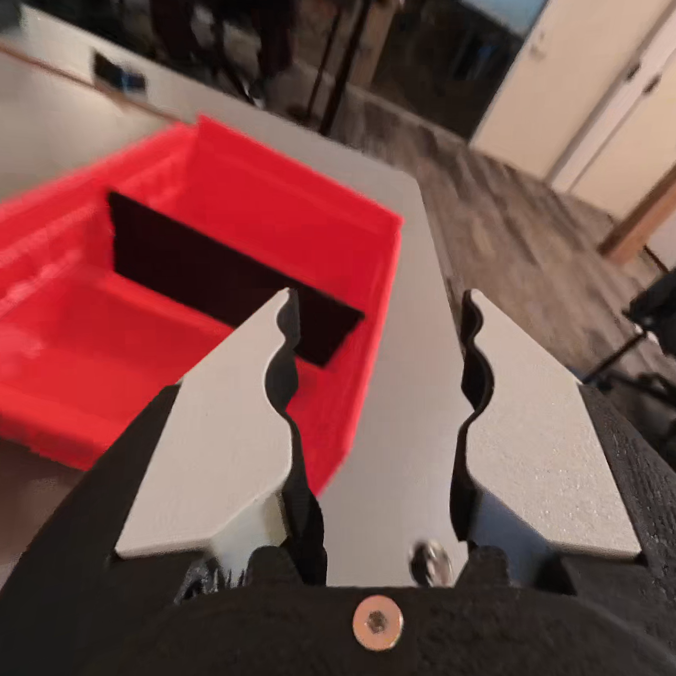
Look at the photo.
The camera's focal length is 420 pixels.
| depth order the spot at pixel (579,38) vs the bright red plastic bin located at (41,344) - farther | the spot at pixel (579,38) |
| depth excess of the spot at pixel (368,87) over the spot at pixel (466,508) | 368.5 centimetres |
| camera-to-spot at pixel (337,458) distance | 20.7 centimetres |
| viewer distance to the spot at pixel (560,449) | 7.3 centimetres |
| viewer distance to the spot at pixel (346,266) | 45.0 centimetres |
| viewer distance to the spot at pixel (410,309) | 49.2 centimetres |
